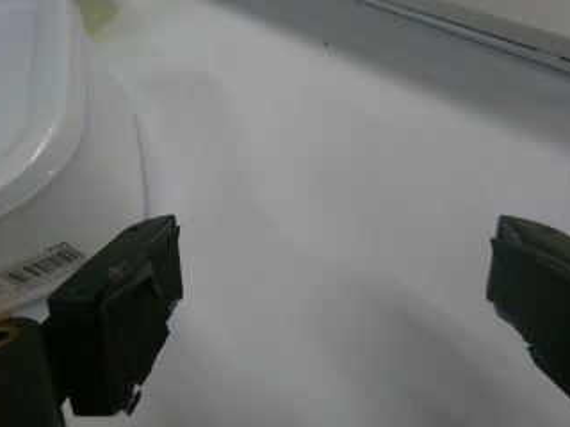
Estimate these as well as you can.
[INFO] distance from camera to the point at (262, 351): 136 mm
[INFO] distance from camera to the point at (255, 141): 188 mm
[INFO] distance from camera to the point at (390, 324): 132 mm
